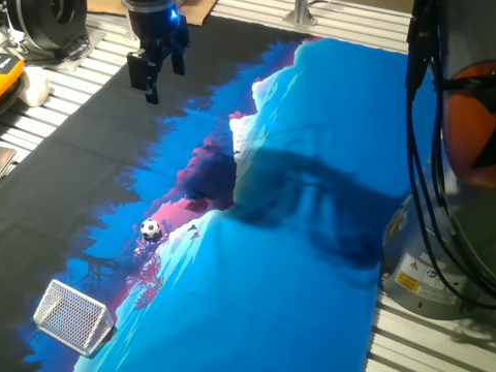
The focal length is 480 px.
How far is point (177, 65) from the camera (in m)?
0.845
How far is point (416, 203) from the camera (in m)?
0.691
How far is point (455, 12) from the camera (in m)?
0.462
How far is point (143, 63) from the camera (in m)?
0.724
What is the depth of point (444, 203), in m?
0.660
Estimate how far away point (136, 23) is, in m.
0.710
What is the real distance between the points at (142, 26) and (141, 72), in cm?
6.8
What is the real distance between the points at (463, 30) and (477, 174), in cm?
14.6
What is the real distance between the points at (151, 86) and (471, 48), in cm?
47.3
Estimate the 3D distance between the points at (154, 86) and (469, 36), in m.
0.476
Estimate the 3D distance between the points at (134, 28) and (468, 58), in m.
0.471
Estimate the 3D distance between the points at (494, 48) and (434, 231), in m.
0.293
